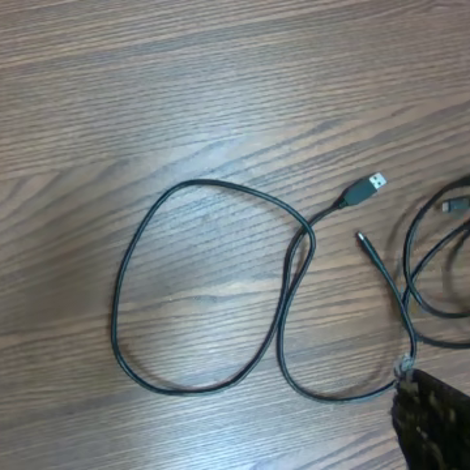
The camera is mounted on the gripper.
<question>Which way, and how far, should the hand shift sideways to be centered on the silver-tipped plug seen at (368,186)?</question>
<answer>Right: 15.0 cm.</answer>
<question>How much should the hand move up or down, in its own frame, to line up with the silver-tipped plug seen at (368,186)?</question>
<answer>Down: 4.9 cm.</answer>
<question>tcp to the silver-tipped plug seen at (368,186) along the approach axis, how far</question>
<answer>27.4 cm.</answer>
